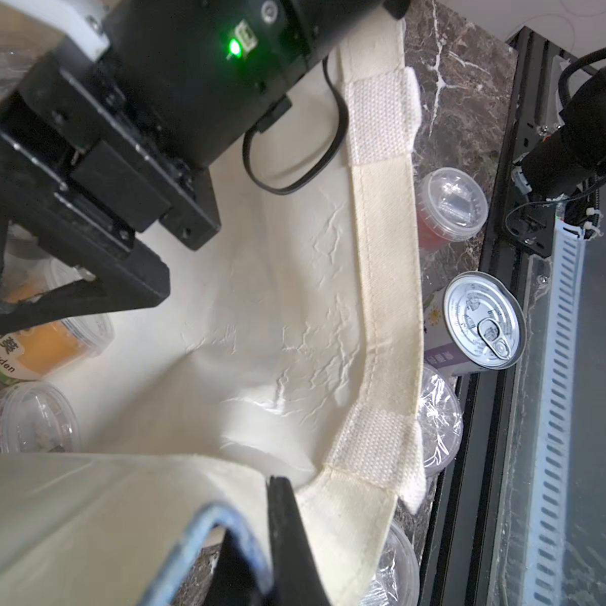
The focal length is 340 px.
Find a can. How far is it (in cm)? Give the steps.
Pixel: (471, 313)
Edges: (465, 272), (477, 371)
Size in the image = sqrt((477 - 465)**2 + (371 - 272)**2) = 100 px
True size ~ 7.4 cm
Distance from the camera = focal length * true size / size in the image = 340 * 7.4 / 100 = 25.2 cm
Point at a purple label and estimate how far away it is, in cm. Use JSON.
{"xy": [445, 355], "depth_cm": 27.0}
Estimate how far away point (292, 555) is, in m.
0.07
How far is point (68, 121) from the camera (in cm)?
8.9
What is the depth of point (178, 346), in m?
0.27
